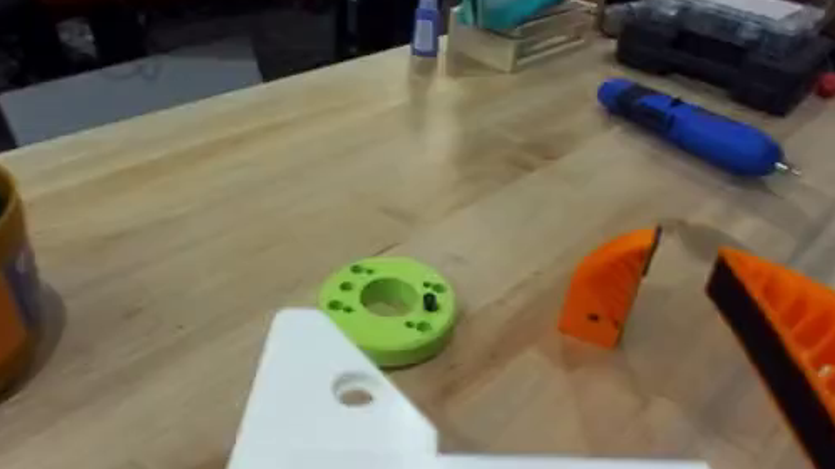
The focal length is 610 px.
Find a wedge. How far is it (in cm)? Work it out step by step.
Location: (608, 285)
Endpoints: (577, 266), (637, 291)
Apparent size = √((637 − 577)² + (291 − 266)²) = 65 px
Real size ≈ 3.9 cm
Distance from the camera = focal length × real size ÷ apparent size = 610 × 3.9 ÷ 65 = 36.6 cm
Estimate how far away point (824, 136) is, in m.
0.699
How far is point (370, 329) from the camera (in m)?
0.371
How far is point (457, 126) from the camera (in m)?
0.646
